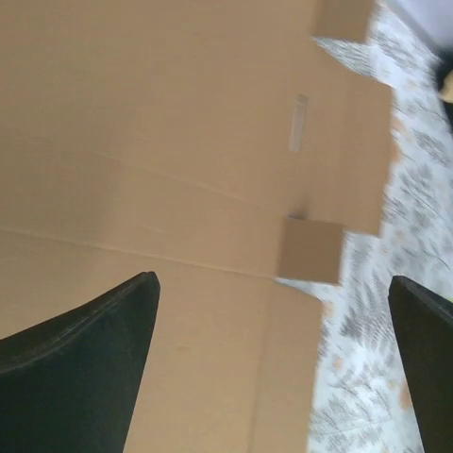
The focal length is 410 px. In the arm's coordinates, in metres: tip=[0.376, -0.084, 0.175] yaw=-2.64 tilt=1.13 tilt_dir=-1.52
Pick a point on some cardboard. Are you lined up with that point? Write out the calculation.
Cardboard: pixel (116, 134)
Spot straight below the gripper: (110, 273)
Offset right in the picture ≈ -0.001 m
Offset up in the picture ≈ 0.094 m
Picture right, in the arm's axes = (cos(yaw), sin(yaw)) = (cos(-2.64), sin(-2.64)) = (-0.877, -0.481)
Picture up, in the arm's axes = (-sin(yaw), cos(yaw)) = (0.481, -0.877)
Move = offset right × picture right + offset up × picture up = -0.001 × (-0.877, -0.481) + 0.094 × (0.481, -0.877) = (0.046, -0.082) m
Target = tip + move = (0.376, -0.084) + (0.046, -0.082) = (0.422, -0.166) m
Distance to move = √(0.046² + (-0.082)²) = 0.094 m
Lined up (within 0.02 m)? 0.094 ≥ 0.02, so no
